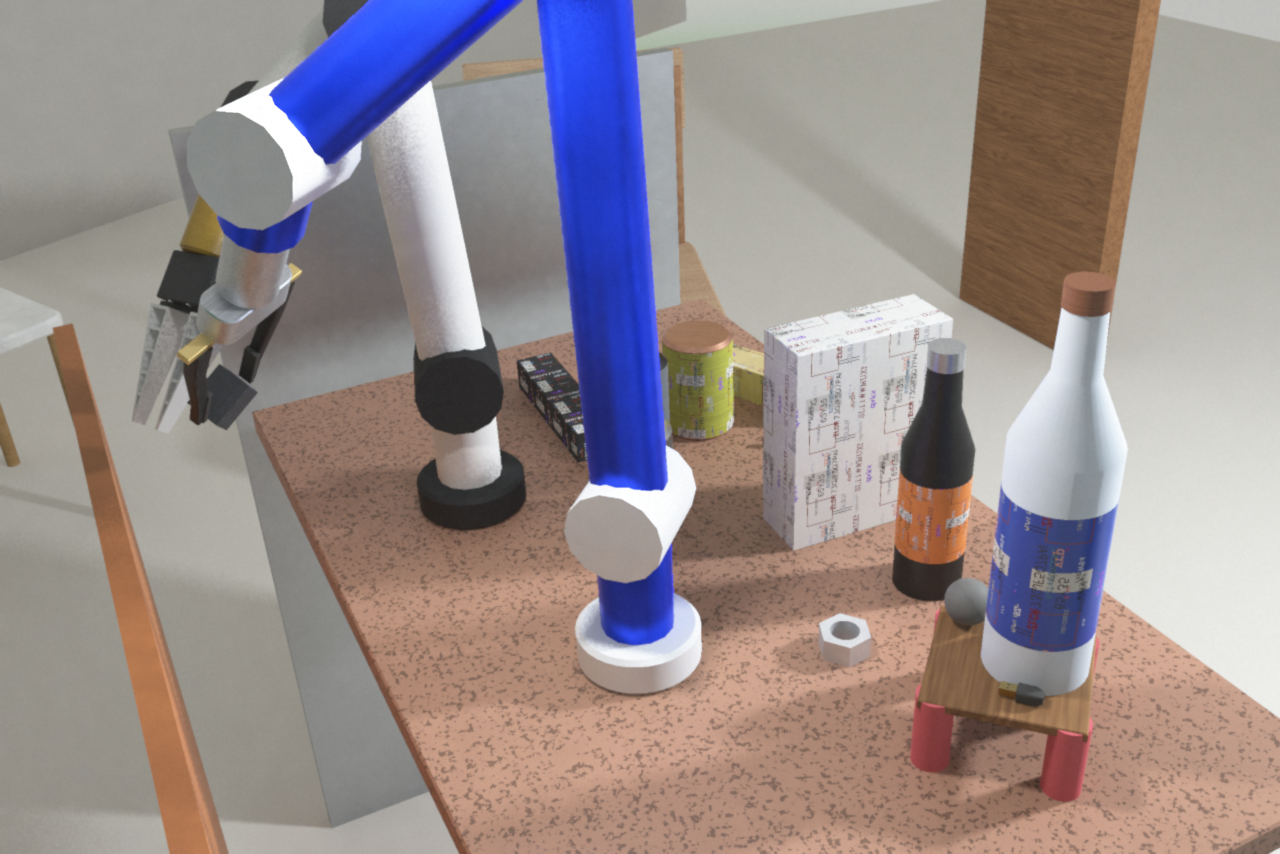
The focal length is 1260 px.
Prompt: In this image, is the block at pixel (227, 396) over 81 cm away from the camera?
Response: Yes

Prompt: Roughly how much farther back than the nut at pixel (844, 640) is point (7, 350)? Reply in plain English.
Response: The front-to-back separation from the nut at pixel (844, 640) back to point (7, 350) is 132.4 cm.

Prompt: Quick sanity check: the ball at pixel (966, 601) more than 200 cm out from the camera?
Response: No

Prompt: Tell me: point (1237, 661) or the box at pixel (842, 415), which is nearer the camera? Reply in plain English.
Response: Measured from the camera, the closer of point (1237, 661) and the box at pixel (842, 415) is the box at pixel (842, 415).

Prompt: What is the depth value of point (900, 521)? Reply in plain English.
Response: The camera sees point (900, 521) at a depth of 107.6 cm.

